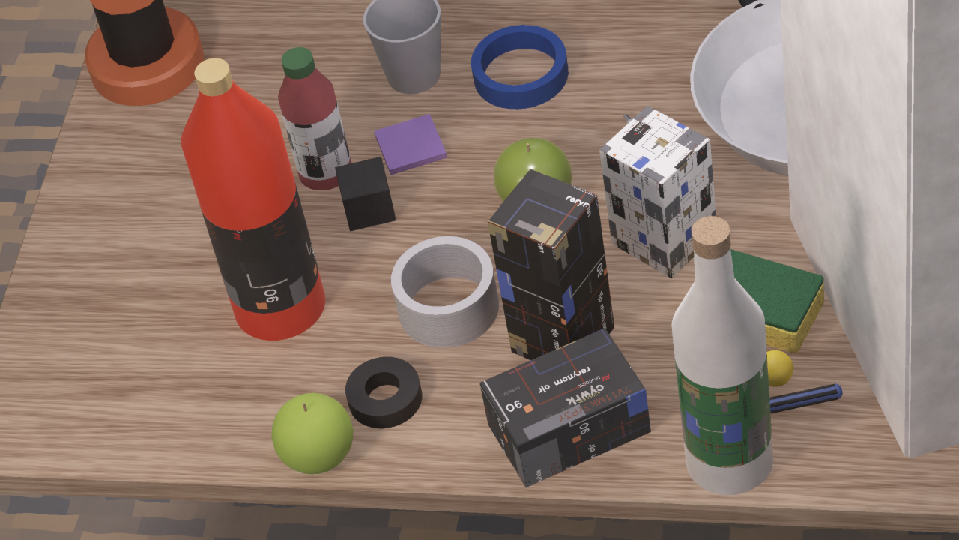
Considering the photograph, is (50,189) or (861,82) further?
(50,189)

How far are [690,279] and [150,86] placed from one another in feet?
2.00

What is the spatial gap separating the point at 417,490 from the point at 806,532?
1.12m

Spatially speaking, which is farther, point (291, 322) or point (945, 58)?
point (291, 322)

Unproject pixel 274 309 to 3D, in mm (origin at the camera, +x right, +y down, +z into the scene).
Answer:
(-189, 36, 2261)

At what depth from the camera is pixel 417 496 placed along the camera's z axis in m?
2.17

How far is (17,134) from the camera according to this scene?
12.567 feet

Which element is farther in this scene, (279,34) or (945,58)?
(279,34)

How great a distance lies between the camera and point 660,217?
87.57 inches

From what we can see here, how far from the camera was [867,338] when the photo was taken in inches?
83.92

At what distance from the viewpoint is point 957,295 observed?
1969 mm

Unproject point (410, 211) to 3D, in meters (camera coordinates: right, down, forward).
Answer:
(-0.067, -0.056, 2.381)

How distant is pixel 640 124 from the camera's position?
7.340 feet

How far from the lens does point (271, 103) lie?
8.217 ft

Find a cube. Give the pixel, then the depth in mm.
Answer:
[365,193], 2340 mm

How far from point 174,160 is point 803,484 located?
746 millimetres

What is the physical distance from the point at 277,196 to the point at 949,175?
61.8cm

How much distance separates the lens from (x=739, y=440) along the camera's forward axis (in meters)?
2.06
